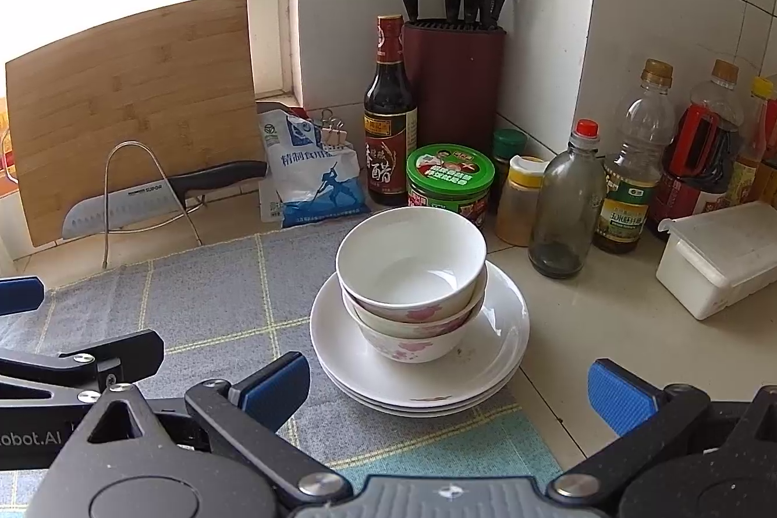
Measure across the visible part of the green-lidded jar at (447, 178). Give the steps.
Physical size ≈ 10.0 cm
Edges: (407, 166), (489, 192)
Size in pixels = √((489 - 407)² + (192 - 166)²) = 86 px
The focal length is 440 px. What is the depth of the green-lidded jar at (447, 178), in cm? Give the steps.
Depth = focal length · physical size / size in pixels = 440 · 10.0 / 86 = 51.2 cm
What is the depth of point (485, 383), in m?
0.327
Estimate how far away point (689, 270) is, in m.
0.427
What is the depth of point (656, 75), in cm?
40.0
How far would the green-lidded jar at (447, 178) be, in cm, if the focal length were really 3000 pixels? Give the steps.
Depth = focal length · physical size / size in pixels = 3000 · 10.0 / 86 = 348.8 cm
